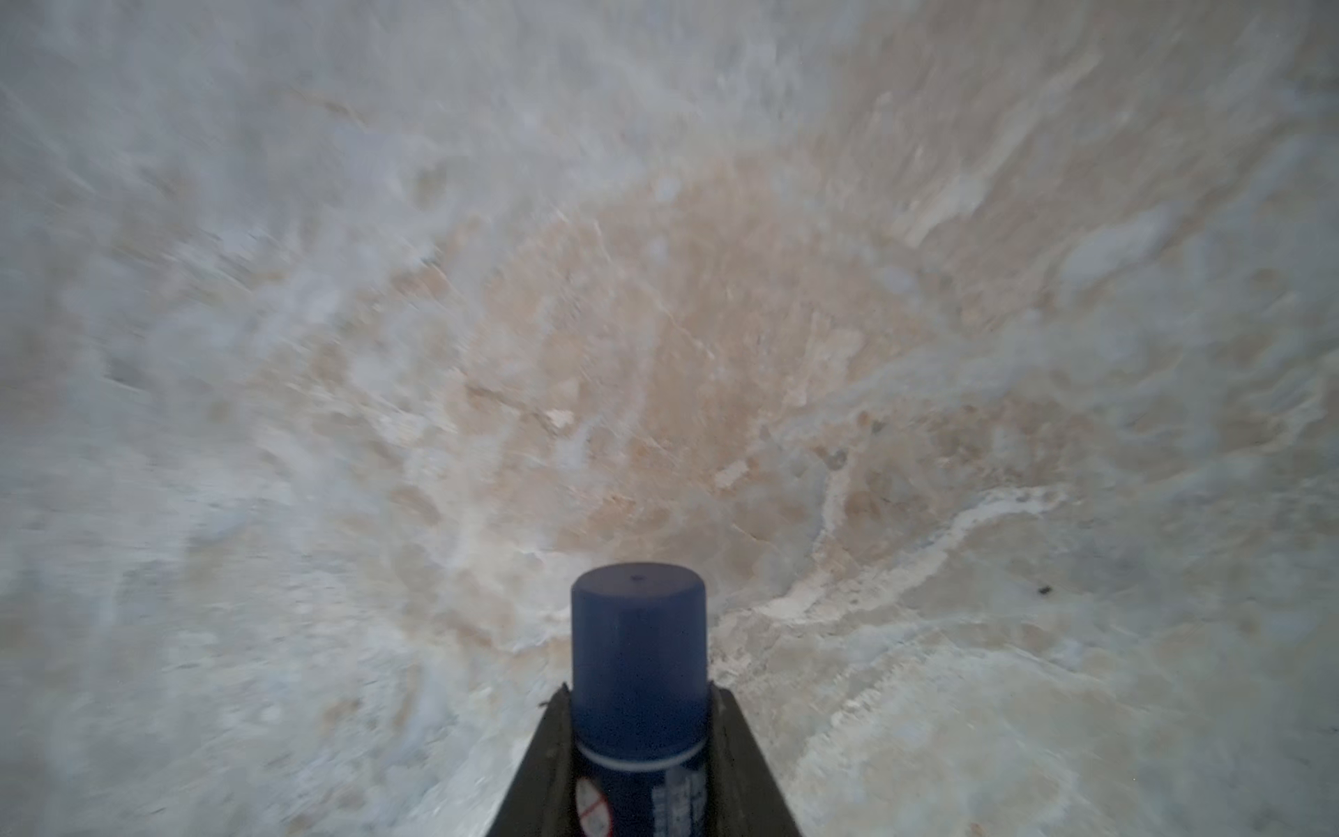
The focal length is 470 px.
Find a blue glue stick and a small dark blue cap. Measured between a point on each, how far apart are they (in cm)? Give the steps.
Blue glue stick: at (625, 629), depth ≈ 7.1 cm
Small dark blue cap: at (616, 727), depth ≈ 7.0 cm
Gap in the image plane ≈ 1.3 cm
Depth gap = 7.1 − 7.0 = 0.1 cm
Straight-line distance = √(gap in the image plane² + depth gap²) = √(1.3² + 0.1²) = 1.3 cm
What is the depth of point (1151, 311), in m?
0.139
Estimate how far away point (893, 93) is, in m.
0.144
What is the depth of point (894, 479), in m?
0.140
